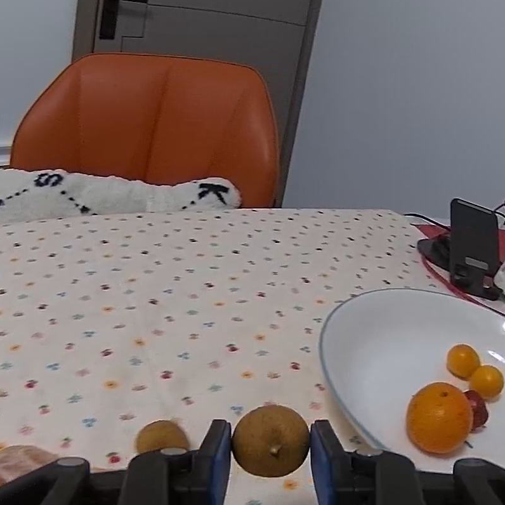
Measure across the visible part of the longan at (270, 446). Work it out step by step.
Real span: about 2.4 cm
Endpoints: (270, 404), (270, 478)
Apparent span = 478 - 404 = 74 px
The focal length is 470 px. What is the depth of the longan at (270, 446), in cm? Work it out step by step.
Distance from the camera = focal length * real span / apparent span = 470 * 2.4 / 74 = 15.2 cm
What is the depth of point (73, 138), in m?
0.732
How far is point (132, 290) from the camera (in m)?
0.371
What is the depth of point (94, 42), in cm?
129.5
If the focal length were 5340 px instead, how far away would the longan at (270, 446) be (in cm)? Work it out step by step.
Distance from the camera = focal length * real span / apparent span = 5340 * 2.4 / 74 = 173.2 cm
